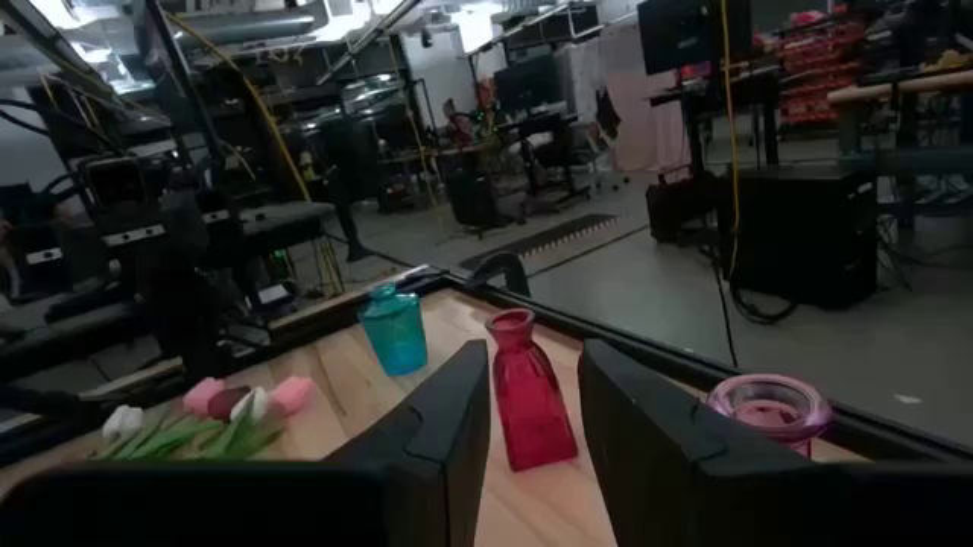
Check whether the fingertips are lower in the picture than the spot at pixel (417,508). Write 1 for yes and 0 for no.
0.
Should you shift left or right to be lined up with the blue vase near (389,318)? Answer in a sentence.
Horizontally, the blue vase near (389,318) is offset from the gripper to the left.
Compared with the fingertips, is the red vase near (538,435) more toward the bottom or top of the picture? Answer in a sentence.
The red vase near (538,435) is nearer the bottom of the picture than the fingertips.
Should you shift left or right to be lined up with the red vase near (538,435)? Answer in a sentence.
Horizontally, the red vase near (538,435) is offset from the gripper to the right.
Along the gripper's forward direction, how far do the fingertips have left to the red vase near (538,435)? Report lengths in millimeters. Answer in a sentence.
The along-axis distance from the fingertips to the red vase near (538,435) works out to 197 mm.
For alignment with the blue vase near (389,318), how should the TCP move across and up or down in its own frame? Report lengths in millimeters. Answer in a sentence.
Aligning the claw with the blue vase near (389,318) in the tool frame takes 121 mm to the left and 176 mm down.
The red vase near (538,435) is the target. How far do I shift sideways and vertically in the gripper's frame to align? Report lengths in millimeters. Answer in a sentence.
The alignment correction needed for the red vase near (538,435) in the gripper's frame is 23 mm to the right and 177 mm down.
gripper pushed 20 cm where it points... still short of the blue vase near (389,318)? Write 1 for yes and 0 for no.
1
